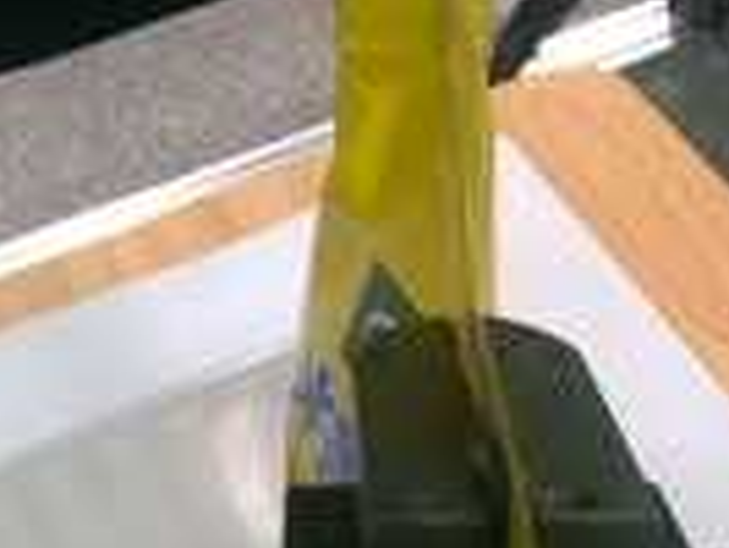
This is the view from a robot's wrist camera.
Looking through the camera, the surface at [19, 435] is about 36cm away.
By my estimate, the thin pouch located at [402, 210] is 12cm from the camera.
The picture puts the surface at [457, 517] at a depth of 8cm.
The camera sees the surface at [726, 101] at a depth of 138cm.
The straight-line distance between the thin pouch located at [402, 210] and the surface at [468, 386] is 3cm.
Depth-wise, of the surface at [583, 495] and the surface at [693, 424], the nearer is the surface at [583, 495].
